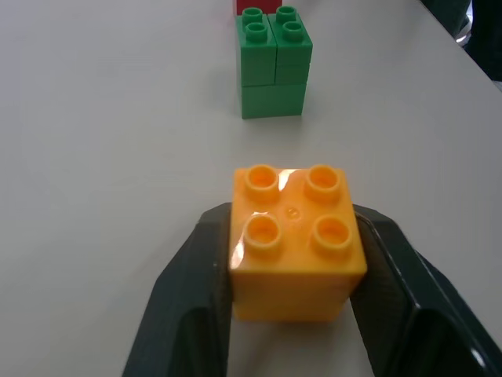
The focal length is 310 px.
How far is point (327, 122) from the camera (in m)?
0.149
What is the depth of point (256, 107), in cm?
14.9
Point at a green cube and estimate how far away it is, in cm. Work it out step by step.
Pixel: (256, 51)
Endpoints: (239, 47), (276, 46)
Apparent size = √((276 - 239)² + (47 - 46)²) = 37 px
Real size ≈ 1.6 cm
Depth = focal length × real size / apparent size = 310 × 1.6 / 37 = 13.4 cm
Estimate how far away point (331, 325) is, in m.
0.086
